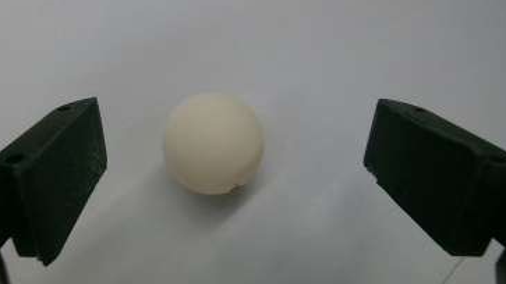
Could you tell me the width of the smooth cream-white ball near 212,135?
0.036 m.
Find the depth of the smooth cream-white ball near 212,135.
0.105 m.
